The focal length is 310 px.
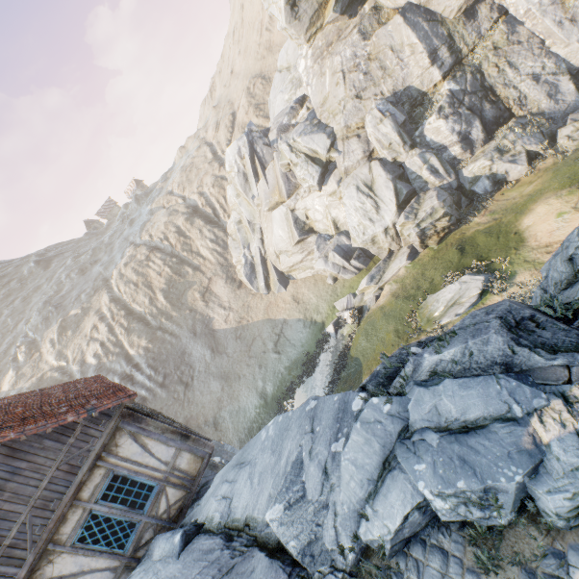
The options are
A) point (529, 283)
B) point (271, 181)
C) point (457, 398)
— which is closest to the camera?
point (457, 398)

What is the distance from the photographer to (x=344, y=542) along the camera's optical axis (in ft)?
16.5

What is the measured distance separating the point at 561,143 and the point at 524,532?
1970 cm

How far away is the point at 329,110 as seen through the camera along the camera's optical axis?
24624mm

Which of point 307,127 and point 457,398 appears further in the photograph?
point 307,127

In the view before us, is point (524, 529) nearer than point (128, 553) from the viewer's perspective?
Yes

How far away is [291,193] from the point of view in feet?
93.5

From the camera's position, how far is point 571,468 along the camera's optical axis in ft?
11.6

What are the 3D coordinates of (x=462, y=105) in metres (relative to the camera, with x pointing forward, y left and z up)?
(19.03, -10.71, 11.46)

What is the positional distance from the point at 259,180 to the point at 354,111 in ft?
38.4

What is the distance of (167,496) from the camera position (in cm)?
845

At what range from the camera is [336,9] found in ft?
71.4

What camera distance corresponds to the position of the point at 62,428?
283 inches

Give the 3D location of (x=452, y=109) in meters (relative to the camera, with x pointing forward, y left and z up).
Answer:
(19.21, -10.21, 11.33)

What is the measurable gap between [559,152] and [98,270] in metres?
63.8

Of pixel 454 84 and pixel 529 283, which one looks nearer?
pixel 529 283

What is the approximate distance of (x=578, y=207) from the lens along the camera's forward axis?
1290 cm

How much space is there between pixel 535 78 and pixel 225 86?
56.1m

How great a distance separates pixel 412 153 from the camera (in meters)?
20.6

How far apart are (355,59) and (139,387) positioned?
3561 cm

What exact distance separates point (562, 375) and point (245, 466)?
22.5 ft

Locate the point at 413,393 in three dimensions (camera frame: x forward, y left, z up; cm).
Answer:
(543, -216, -182)

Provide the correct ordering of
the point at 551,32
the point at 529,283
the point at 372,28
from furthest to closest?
the point at 372,28
the point at 551,32
the point at 529,283
